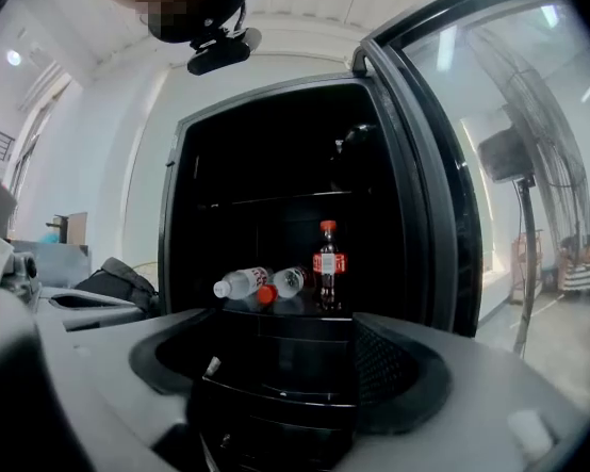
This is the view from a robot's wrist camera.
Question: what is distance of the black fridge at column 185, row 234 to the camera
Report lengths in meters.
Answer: 0.244

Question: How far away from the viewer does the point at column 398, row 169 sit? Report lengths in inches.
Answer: 6.3

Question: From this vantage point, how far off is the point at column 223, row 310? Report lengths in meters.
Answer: 0.272

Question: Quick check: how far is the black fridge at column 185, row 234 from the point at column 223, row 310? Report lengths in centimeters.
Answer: 15.7

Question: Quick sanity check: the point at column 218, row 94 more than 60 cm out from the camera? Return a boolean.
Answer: True

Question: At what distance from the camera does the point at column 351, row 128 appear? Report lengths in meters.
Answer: 0.222

